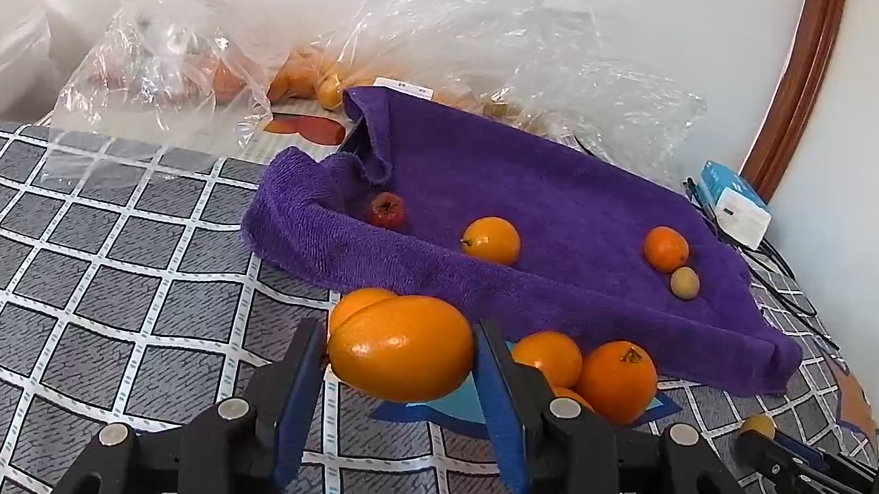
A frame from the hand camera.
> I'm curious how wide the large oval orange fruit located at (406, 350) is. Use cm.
3.9
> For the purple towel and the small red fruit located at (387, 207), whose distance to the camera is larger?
purple towel
